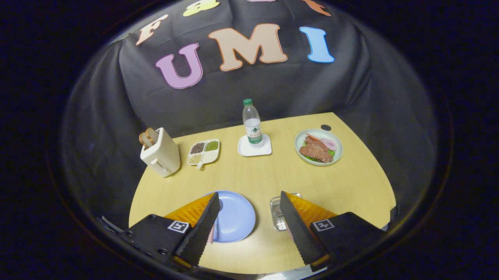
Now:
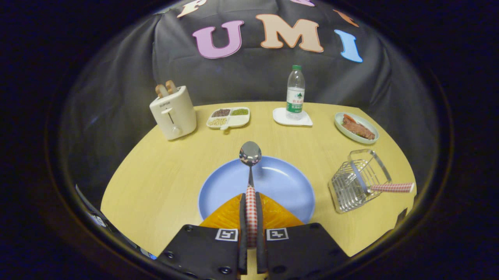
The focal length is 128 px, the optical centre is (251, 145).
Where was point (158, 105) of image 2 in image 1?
[146, 157]
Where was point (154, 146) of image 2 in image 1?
[154, 181]
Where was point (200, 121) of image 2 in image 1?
[182, 157]
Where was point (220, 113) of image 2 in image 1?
[196, 149]
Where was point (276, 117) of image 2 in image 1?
[241, 149]
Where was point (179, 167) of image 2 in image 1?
[175, 199]
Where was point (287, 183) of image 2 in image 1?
[241, 210]
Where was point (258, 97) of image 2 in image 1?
[230, 120]
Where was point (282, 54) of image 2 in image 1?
[244, 72]
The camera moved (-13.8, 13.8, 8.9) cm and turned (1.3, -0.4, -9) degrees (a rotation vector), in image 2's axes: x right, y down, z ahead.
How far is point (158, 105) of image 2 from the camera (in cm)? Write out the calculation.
Match in image 1: (146, 157)
Lens distortion: too large to triangulate
Depth ~ 29.3 cm
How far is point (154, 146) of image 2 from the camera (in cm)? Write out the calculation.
Match in image 1: (154, 181)
Lens distortion: too large to triangulate
Depth ~ 38.6 cm
